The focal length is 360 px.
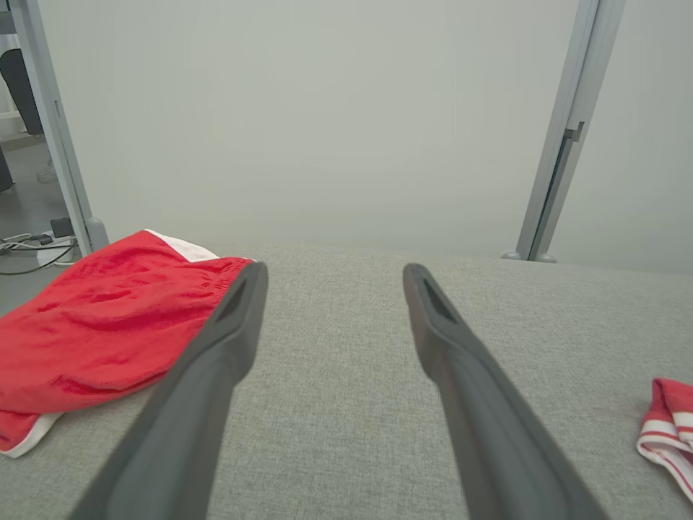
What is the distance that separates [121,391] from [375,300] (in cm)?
21.3

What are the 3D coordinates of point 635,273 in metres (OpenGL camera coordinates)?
(0.345, -0.016, -0.413)

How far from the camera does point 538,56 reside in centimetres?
55.7

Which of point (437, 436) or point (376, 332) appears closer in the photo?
point (437, 436)

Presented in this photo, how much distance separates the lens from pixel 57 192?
5.425 ft

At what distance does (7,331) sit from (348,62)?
1.930ft

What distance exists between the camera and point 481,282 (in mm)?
378

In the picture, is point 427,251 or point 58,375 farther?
point 427,251

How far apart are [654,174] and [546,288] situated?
1.522ft

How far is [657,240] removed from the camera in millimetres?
667

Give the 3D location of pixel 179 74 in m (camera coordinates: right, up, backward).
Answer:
(-0.317, 0.353, -0.650)

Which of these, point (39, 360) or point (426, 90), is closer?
point (39, 360)

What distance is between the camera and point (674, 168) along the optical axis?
603mm

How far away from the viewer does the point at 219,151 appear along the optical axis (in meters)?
0.710

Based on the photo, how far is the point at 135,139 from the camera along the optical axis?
72.5 cm

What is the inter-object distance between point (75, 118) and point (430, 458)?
0.912 m

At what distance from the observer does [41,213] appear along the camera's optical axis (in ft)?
4.675

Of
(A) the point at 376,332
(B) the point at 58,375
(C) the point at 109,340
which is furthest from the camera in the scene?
(A) the point at 376,332

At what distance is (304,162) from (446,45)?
324mm

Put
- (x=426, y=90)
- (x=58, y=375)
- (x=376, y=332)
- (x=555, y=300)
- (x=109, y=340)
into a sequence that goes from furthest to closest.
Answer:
(x=426, y=90), (x=555, y=300), (x=376, y=332), (x=109, y=340), (x=58, y=375)

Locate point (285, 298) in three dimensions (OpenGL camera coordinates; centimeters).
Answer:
(-5.9, -3.8, -34.2)

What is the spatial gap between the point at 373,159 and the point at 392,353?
478 millimetres

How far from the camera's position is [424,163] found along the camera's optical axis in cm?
66.2
